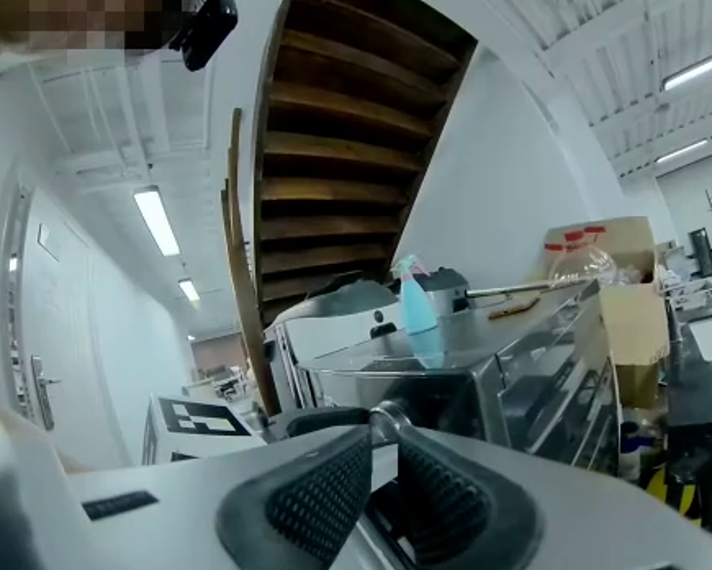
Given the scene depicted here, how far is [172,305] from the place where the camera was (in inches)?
151.31

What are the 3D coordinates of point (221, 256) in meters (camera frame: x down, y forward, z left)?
(-0.445, 3.605, 2.028)

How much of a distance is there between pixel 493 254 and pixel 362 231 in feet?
3.35

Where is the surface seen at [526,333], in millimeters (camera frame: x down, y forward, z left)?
(45, 202, -162)

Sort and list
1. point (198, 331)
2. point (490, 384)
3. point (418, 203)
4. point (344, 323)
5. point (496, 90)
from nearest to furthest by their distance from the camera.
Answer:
point (490, 384), point (344, 323), point (496, 90), point (418, 203), point (198, 331)

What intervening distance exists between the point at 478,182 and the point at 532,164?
15.11 inches

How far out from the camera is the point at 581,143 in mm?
1387

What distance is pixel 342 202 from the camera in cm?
183.4

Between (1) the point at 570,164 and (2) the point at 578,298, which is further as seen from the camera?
(1) the point at 570,164

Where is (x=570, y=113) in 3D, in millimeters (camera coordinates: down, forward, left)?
(-1518, 1431, -1752)

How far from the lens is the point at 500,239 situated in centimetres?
147.3

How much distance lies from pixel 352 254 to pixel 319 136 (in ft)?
3.30

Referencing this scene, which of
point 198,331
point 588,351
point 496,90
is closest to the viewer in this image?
point 588,351

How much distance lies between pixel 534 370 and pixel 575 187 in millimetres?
1508

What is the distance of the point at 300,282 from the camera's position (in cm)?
218.9

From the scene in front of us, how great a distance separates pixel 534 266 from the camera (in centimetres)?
130.8

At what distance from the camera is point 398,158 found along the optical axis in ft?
5.72

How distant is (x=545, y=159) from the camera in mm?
1148

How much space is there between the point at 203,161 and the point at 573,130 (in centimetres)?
312.2

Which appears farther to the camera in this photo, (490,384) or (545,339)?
(545,339)

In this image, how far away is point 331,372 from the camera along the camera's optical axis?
0.36 metres

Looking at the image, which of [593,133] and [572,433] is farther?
[593,133]

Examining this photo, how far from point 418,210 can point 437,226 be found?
0.796 ft
